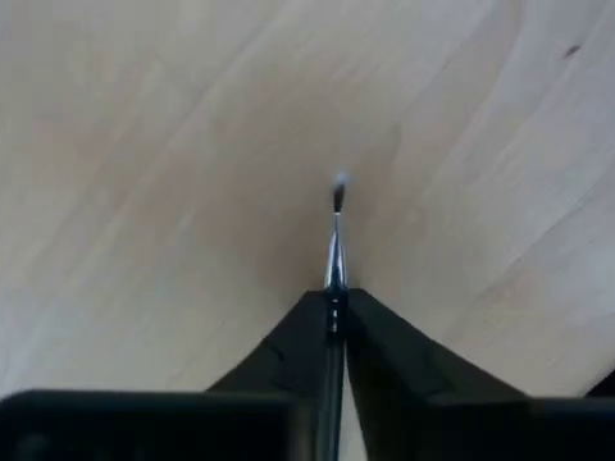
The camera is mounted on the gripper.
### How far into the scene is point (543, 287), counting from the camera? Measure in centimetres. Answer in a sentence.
The range from the camera to point (543, 287) is 9.8 centimeters.

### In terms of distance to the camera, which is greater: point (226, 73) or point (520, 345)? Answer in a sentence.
Measured from the camera, the farther of point (226, 73) and point (520, 345) is point (520, 345).

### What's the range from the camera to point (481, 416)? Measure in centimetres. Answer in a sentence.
In camera coordinates, point (481, 416) has a depth of 4.1 centimeters.

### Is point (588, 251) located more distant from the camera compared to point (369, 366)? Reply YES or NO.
YES

